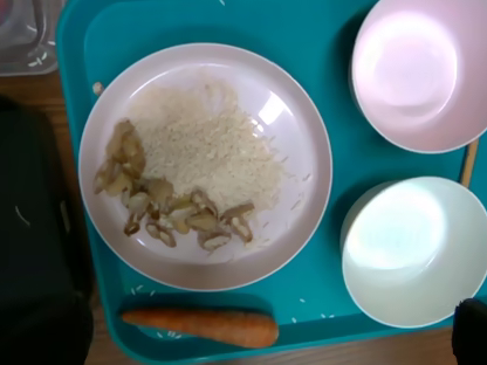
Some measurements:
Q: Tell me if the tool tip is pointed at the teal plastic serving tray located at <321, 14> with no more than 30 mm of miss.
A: no
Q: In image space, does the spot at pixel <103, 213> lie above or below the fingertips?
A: above
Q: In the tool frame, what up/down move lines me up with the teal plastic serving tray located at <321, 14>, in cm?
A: 5.7 cm up
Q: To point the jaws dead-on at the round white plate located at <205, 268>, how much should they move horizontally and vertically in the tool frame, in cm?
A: 5.6 cm left / 13.1 cm down
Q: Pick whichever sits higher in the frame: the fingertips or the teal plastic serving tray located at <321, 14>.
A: the teal plastic serving tray located at <321, 14>
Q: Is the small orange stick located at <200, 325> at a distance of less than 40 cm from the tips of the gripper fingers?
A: yes
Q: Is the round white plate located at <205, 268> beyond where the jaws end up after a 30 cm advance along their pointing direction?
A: no
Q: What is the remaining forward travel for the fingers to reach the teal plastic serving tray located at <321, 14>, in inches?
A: 9.7 in
